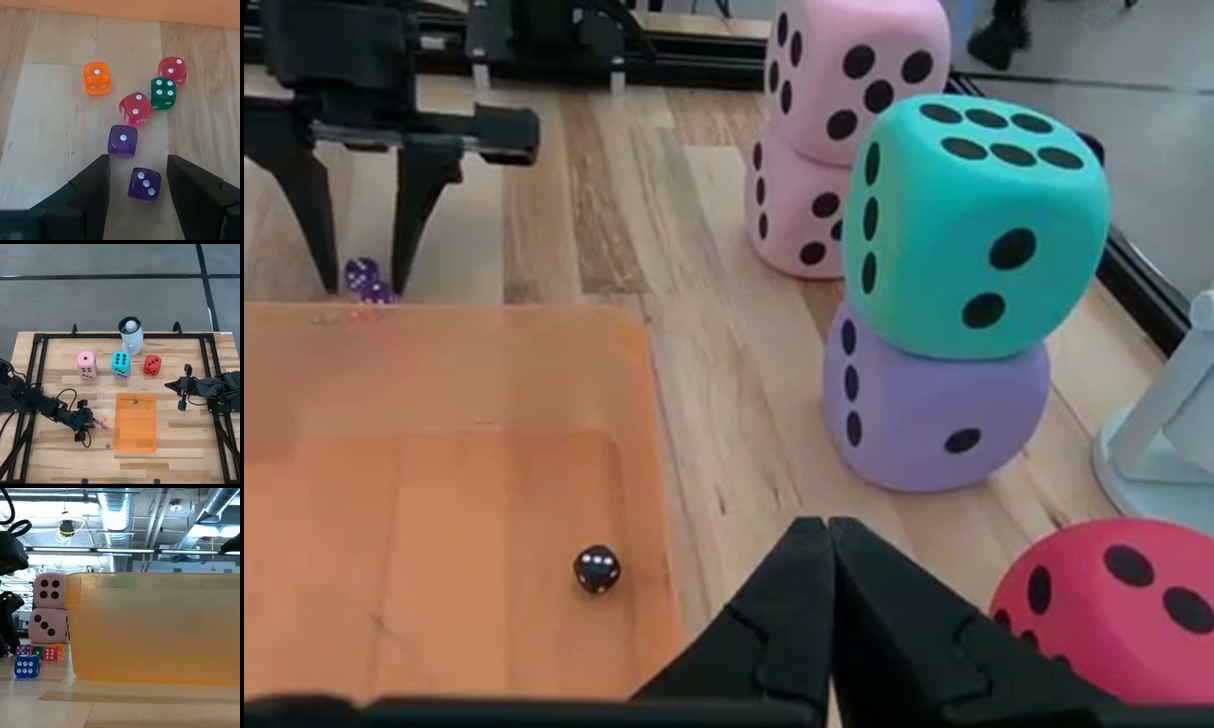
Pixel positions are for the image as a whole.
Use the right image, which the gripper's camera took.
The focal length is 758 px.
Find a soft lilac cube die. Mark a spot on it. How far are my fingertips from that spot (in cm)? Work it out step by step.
Where the fingertips would meet: pixel (829, 548), depth ≈ 10.9 cm
Soft lilac cube die: pixel (943, 413), depth ≈ 32.4 cm
Ahead = object depth - fingertip depth = 32.4 - 10.9 = 21.5 cm
Right of the fingertips ≈ 7.0 cm
Down from the fingertips ≈ -2.1 cm
Straight-line distance = √(ahead² + right² + down²) = √(21.5² + 7.0² + (-2.1)²) = 22.7 cm
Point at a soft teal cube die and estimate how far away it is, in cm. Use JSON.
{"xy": [975, 211], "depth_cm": 25.9}
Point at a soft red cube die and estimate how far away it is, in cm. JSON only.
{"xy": [1152, 623], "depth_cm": 23.6}
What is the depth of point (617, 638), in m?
0.289
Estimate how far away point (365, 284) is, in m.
0.395
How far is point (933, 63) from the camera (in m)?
0.384
